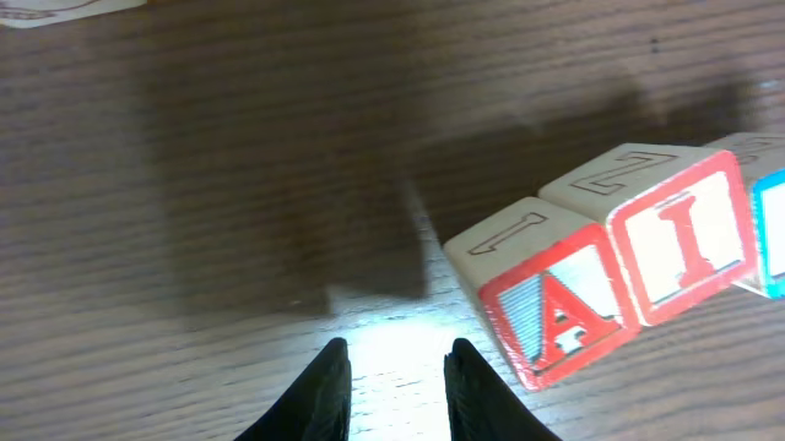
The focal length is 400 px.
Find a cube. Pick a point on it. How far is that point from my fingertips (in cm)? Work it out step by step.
Where the fingertips would meet: pixel (391, 362), depth: about 9.5 cm
Cube: pixel (532, 261), depth: about 8.0 cm
Ahead = object depth - fingertip depth = 8.0 - 9.5 = -1.5 cm
Right of the fingertips: about 2.9 cm
Down from the fingertips: about -2.6 cm
Straight-line distance = sqrt(ahead^2 + right^2 + down^2) = sqrt((-1.5)^2 + 2.9^2 + (-2.6)^2) = 4.2 cm
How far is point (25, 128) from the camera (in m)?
0.088
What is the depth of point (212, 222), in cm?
9.9
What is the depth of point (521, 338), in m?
0.083
